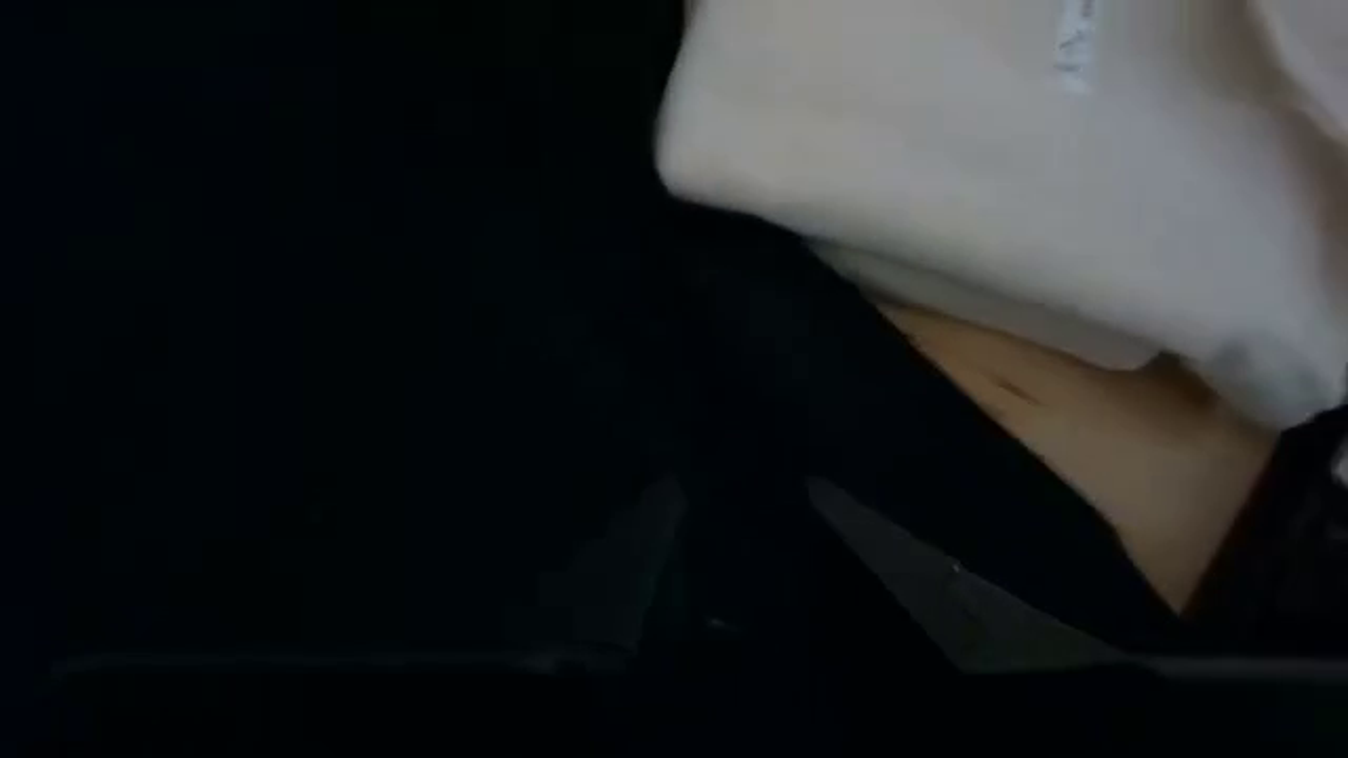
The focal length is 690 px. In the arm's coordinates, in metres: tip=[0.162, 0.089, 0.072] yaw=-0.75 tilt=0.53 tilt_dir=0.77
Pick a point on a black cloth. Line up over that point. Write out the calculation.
Black cloth: at (390, 329)
Spot straight below the gripper: (709, 499)
Gap right in the image ≈ -0.088 m
Gap up in the image ≈ 0.046 m
Image right, in the arm's axes = (cos(yaw), sin(yaw)) = (cos(-0.75), sin(-0.75)) = (0.732, -0.682)
Image up, in the arm's axes = (-sin(yaw), cos(yaw)) = (0.682, 0.732)
Move = gap right × image right + gap up × image up = -0.088 × (0.732, -0.682) + 0.046 × (0.682, 0.732) = (-0.033, 0.094) m
Target = tip + move = (0.162, 0.089) + (-0.033, 0.094) = (0.129, 0.183) m
Length of the move = √((-0.033)² + 0.094²) = 0.100 m
Lined up already (within 0.02 m)? 0.100 ≥ 0.02, so no
